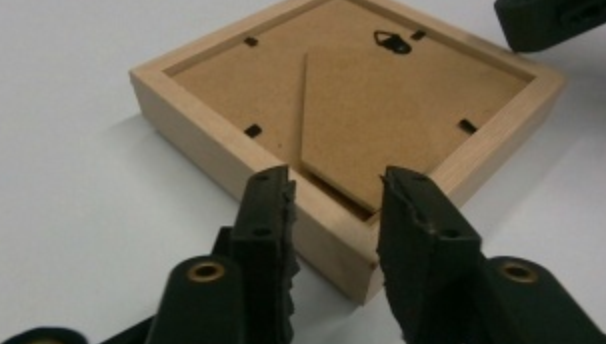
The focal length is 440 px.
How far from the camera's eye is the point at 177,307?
6.1 centimetres

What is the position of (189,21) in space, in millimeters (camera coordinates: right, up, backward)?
(-66, 87, -253)

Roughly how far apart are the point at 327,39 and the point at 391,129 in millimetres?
61

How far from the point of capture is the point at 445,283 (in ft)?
0.239

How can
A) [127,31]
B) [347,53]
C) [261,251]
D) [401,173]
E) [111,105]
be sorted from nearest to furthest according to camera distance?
[261,251]
[401,173]
[347,53]
[111,105]
[127,31]

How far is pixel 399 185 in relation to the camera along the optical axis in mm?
91

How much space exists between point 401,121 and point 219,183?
0.070 metres

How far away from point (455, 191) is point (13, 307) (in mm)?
142

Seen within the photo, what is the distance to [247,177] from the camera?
0.461ft

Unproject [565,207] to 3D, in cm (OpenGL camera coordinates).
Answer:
(9.8, -1.3, -16.3)

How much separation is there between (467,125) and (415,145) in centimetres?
2.3

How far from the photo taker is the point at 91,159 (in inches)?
6.93

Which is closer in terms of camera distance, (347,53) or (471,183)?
(471,183)

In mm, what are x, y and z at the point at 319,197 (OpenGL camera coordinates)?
(5, -7, -124)

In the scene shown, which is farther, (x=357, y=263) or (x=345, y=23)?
(x=345, y=23)

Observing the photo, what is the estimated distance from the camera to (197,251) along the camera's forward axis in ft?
0.482

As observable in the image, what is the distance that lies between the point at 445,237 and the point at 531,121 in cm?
11.4

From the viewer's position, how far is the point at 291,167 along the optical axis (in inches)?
5.47

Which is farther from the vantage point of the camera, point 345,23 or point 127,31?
point 127,31

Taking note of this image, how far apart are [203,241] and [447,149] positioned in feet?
0.291

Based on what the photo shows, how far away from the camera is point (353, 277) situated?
124mm

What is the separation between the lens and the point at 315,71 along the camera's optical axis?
0.170 metres

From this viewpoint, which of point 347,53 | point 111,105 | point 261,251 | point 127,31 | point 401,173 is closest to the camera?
point 261,251
